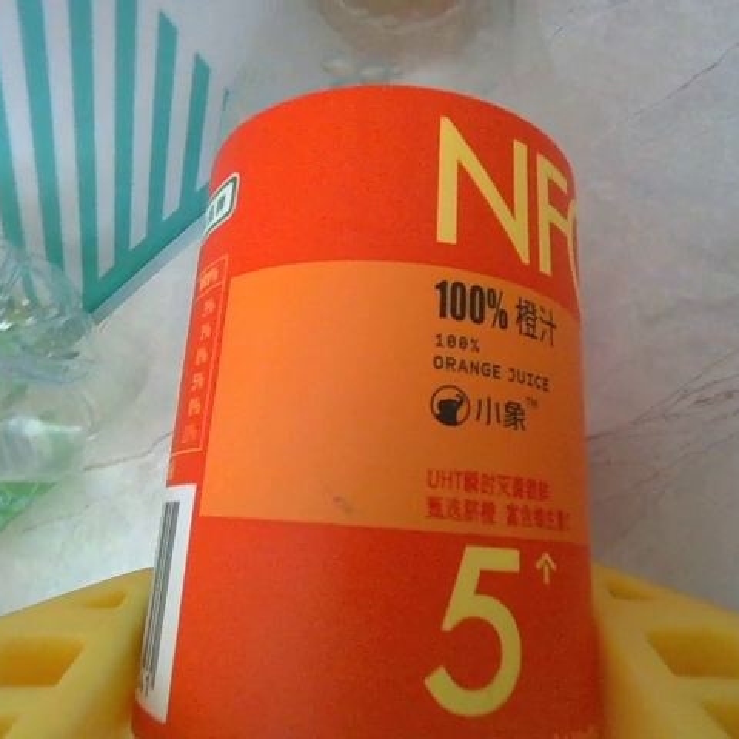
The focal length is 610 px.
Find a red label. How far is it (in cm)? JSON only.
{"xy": [379, 439], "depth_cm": 6.4}
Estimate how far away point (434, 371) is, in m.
0.066
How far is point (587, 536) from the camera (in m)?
0.075
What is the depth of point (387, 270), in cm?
6.8
